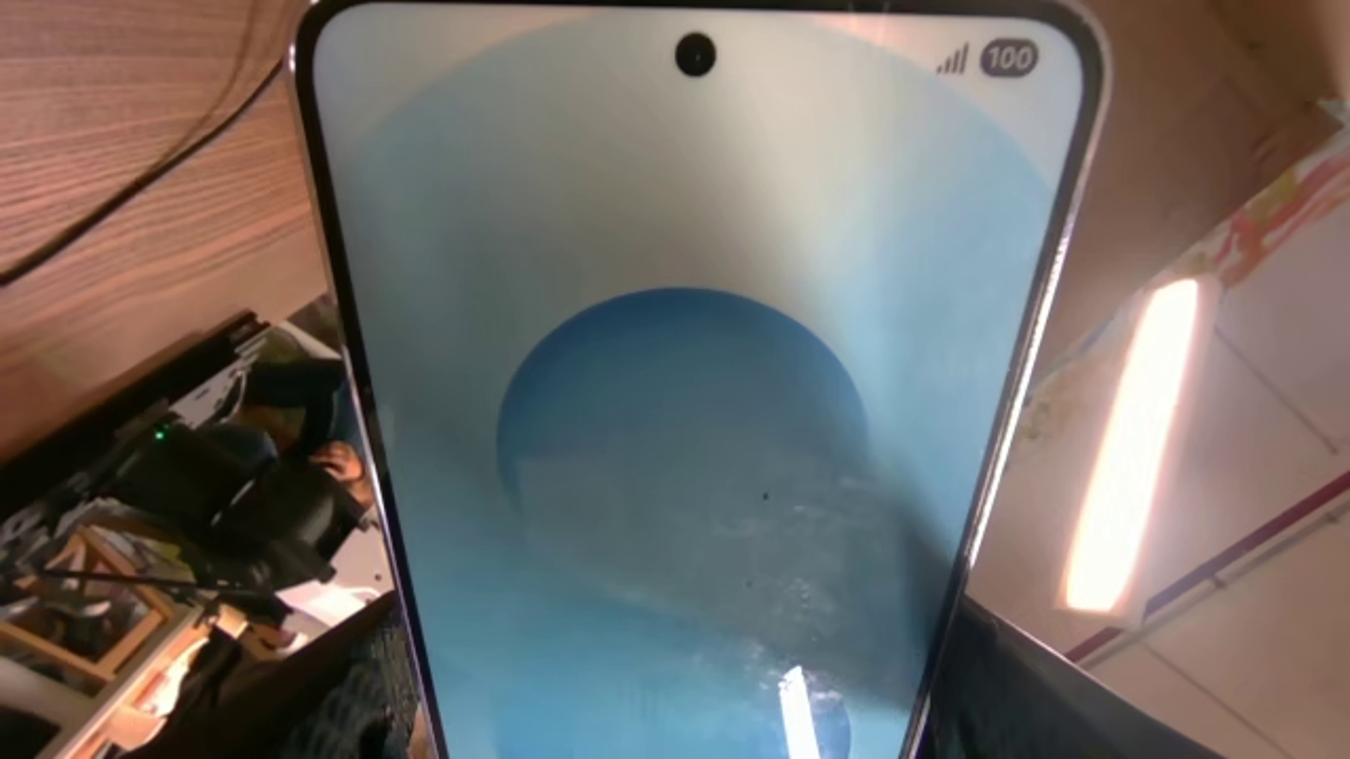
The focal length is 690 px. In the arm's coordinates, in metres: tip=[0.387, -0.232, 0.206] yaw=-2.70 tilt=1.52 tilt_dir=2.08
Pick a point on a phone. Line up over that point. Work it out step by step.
Phone: at (697, 211)
Going straight down, the gripper lands at: (669, 622)
Error right in the picture ≈ 0.046 m
Error up in the picture ≈ 0.007 m
Picture right, in the arm's axes = (cos(yaw), sin(yaw)) = (cos(-2.70), sin(-2.70)) = (-0.904, -0.427)
Picture up, in the arm's axes = (-sin(yaw), cos(yaw)) = (0.427, -0.904)
Move = error right * picture right + error up * picture up = 0.046 * (-0.904, -0.427) + 0.007 * (0.427, -0.904) = (-0.039, -0.026) m
New position = tip + move = (0.387, -0.232) + (-0.039, -0.026) = (0.348, -0.258) m
Length of the move = sqrt((-0.039)^2 + (-0.026)^2) = 0.047 m
Lined up before moving (within 0.02 m)? 0.047 >= 0.02, so no
